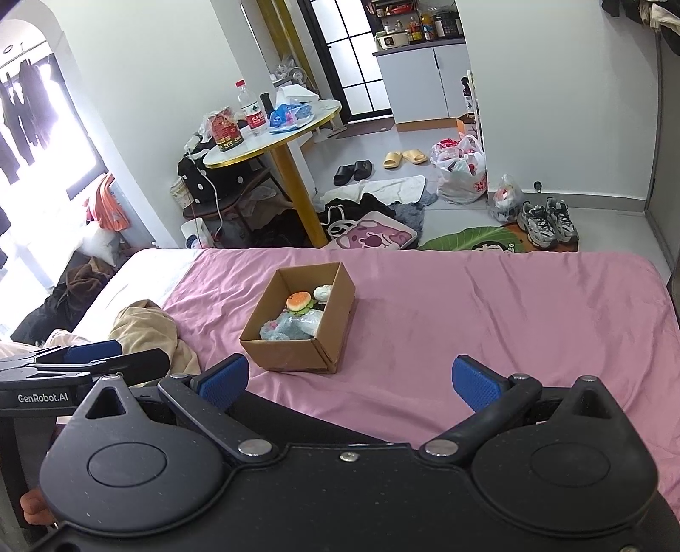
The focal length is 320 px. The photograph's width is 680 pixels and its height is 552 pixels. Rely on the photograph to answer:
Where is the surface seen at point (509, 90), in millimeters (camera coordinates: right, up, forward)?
(636, 758, 974)

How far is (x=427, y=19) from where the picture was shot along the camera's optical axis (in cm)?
180.0

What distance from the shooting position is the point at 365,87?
102.65 inches

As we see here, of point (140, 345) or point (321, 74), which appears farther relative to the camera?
point (321, 74)

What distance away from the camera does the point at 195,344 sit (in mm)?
649

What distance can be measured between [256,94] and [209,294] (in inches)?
46.92

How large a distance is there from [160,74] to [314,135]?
181.3cm

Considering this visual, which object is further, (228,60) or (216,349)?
(228,60)

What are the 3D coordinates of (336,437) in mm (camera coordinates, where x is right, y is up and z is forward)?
(-15, -172, 315)

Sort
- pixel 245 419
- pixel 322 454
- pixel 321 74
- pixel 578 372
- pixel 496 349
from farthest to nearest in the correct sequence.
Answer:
pixel 321 74 → pixel 496 349 → pixel 578 372 → pixel 245 419 → pixel 322 454

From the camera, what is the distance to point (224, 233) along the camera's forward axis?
4.789 ft

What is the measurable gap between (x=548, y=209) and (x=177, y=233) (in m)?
1.788

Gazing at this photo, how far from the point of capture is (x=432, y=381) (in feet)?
1.403

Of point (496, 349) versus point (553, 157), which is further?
point (553, 157)

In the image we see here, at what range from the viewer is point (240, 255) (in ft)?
2.783

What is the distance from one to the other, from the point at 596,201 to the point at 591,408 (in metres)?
1.553

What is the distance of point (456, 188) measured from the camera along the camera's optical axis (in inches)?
54.68

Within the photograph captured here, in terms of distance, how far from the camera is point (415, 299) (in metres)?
0.559

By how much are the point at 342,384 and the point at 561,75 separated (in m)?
1.317

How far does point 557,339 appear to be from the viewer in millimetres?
400

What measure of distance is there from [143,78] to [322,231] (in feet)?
4.106

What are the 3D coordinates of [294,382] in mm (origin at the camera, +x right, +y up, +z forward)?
(-92, -169, 500)

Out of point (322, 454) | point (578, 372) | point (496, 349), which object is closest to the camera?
point (322, 454)
